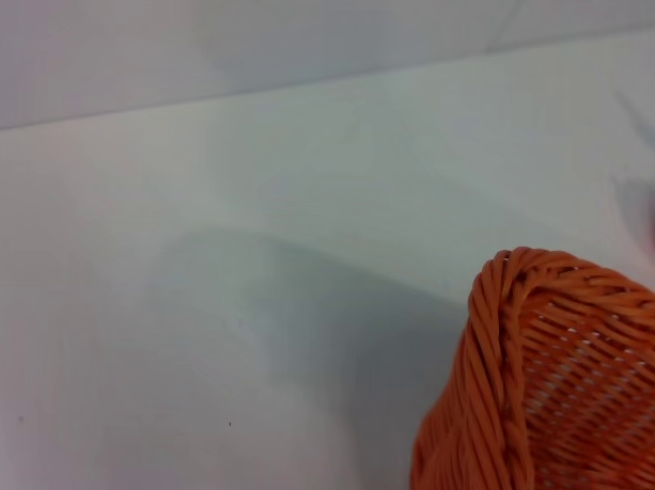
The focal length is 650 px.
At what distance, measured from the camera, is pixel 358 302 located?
0.327 meters

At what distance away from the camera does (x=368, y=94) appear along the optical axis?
0.427m

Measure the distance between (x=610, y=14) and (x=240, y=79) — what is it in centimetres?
34.2

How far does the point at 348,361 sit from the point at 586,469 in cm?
11.7

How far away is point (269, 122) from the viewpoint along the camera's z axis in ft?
1.262

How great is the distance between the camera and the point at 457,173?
406 millimetres

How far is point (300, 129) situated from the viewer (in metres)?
0.387

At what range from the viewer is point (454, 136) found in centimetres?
42.6

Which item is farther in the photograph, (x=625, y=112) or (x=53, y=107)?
(x=625, y=112)

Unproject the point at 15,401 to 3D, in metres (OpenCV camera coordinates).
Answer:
(-0.120, 0.060, 0.250)

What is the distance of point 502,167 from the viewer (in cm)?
42.4

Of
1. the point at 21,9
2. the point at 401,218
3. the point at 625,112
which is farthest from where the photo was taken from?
the point at 625,112

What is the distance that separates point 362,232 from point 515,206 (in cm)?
11.1

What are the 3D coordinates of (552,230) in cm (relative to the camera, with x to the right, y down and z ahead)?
(13.8, -0.9, 40.5)

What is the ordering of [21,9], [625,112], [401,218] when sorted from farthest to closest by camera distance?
[625,112], [401,218], [21,9]

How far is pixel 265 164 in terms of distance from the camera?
0.363 m

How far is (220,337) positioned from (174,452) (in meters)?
0.055

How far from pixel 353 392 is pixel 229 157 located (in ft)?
0.481

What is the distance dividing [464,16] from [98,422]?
0.347 meters

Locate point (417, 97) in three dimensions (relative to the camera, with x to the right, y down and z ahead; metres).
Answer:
(0.060, -0.099, 0.439)

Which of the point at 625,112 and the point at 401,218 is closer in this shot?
the point at 401,218

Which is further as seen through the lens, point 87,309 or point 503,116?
point 503,116

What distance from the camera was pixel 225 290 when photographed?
30.8cm
